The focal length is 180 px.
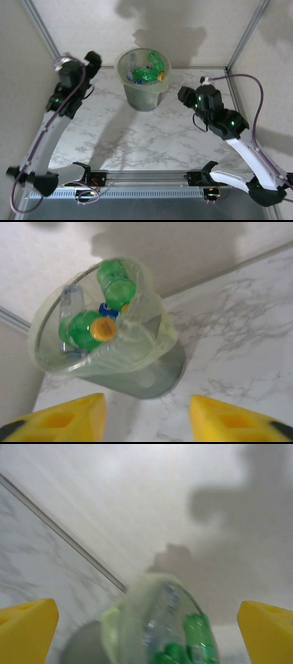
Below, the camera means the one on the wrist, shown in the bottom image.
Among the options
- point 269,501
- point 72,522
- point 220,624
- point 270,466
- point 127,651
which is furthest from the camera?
point 220,624

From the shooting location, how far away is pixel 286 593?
56.1 centimetres

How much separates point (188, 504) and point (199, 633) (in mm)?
304

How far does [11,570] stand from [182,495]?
454 mm

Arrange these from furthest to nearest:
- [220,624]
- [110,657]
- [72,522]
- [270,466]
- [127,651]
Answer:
[220,624] > [72,522] > [270,466] > [110,657] > [127,651]

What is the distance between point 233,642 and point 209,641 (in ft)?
1.749

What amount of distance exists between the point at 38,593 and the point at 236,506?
1.750 ft

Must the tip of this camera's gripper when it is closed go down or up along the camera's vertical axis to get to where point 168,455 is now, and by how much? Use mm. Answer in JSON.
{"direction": "up", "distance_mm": 251}

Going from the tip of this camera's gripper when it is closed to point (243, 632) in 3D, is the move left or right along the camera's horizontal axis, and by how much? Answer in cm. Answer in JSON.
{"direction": "right", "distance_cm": 4.8}

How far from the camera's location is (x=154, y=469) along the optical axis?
16.80 inches

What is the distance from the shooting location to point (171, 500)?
1.514 feet

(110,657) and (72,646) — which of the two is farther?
(72,646)

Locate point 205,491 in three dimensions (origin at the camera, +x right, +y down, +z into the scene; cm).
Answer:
(14.4, -14.8, 43.1)

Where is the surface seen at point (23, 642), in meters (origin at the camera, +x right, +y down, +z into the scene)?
(-0.050, 0.036, 0.072)

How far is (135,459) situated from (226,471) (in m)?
0.211

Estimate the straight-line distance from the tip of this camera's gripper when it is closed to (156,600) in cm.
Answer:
23.4

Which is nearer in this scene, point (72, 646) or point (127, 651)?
point (127, 651)

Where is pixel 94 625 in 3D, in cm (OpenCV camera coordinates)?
(-11.2, 15.6, 38.7)

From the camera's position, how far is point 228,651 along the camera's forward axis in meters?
0.838

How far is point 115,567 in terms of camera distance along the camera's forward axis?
0.651 m

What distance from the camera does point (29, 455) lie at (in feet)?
1.552

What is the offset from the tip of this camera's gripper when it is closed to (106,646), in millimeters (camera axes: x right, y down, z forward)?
(-64, 121, 192)

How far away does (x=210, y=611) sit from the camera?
689 mm

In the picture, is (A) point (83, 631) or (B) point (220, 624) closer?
(A) point (83, 631)

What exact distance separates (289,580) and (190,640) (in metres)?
0.379

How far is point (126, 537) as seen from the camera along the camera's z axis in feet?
1.846

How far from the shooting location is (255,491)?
15.88 inches
